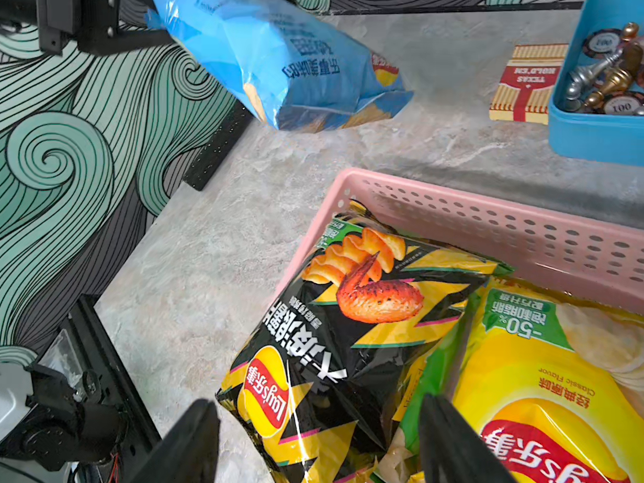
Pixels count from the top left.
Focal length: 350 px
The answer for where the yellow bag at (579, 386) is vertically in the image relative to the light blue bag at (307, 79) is down.
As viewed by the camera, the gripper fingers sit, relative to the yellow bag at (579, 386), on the left.
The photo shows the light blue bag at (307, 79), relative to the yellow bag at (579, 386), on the left.
